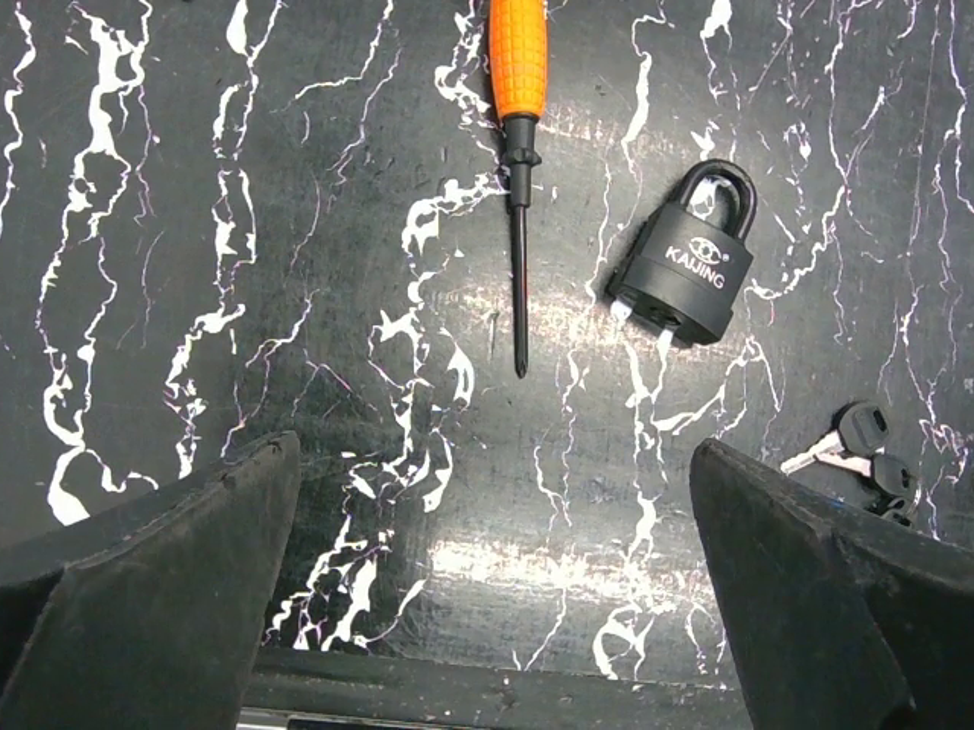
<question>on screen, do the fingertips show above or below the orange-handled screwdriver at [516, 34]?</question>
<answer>Below</answer>
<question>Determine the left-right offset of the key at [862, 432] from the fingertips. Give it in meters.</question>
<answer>Right 0.188 m</answer>
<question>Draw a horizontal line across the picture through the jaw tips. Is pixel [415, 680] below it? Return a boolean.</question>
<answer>True</answer>
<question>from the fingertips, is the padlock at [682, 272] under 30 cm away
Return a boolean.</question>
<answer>True</answer>
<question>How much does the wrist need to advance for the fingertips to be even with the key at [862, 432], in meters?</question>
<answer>0.110 m</answer>
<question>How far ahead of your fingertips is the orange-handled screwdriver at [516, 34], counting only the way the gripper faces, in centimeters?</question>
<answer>22.8 cm</answer>
